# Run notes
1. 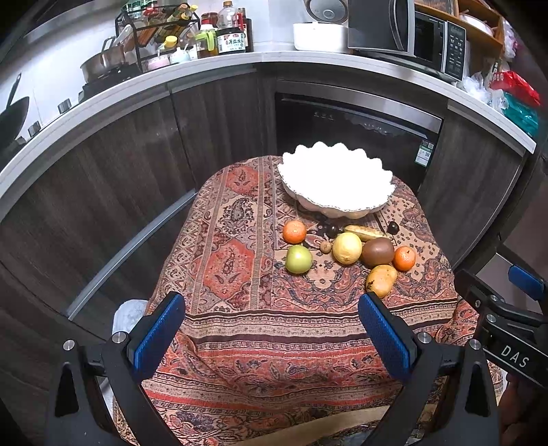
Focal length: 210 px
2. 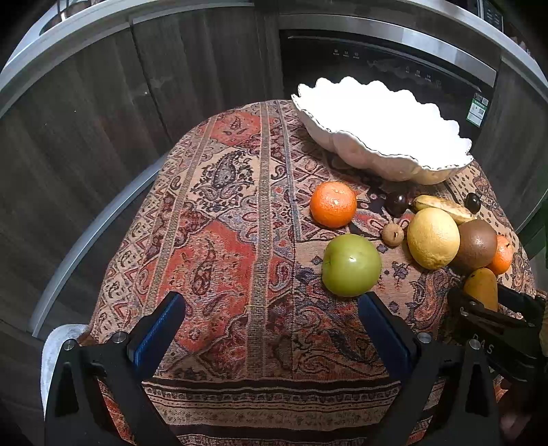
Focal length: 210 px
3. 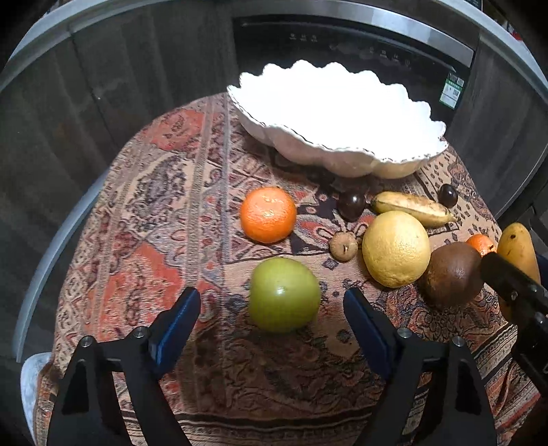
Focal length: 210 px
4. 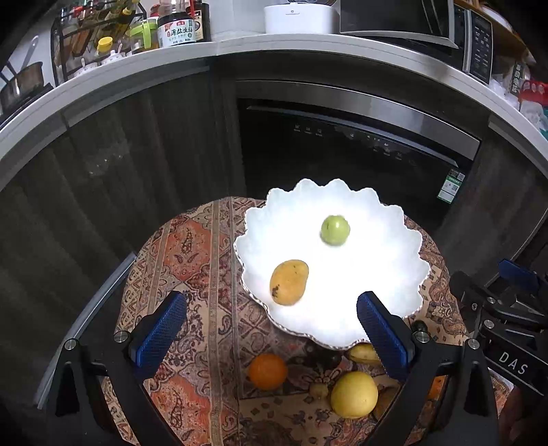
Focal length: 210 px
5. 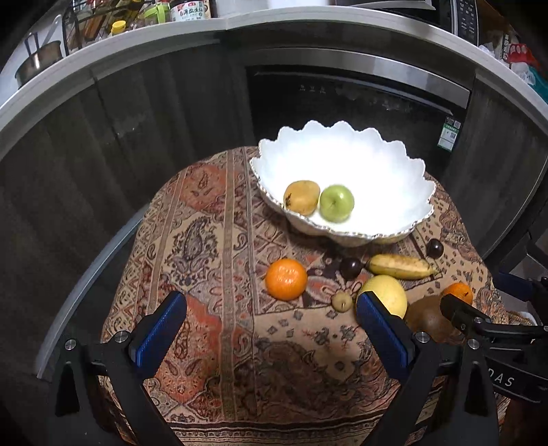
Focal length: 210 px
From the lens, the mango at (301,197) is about 27.0 cm away.
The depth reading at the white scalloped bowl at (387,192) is 31.3 cm.
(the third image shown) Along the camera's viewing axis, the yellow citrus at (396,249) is 12.1 cm out.
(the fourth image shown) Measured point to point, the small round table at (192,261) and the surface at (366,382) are 31.4 cm apart.
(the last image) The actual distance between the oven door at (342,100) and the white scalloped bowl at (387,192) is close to 28.4 cm.
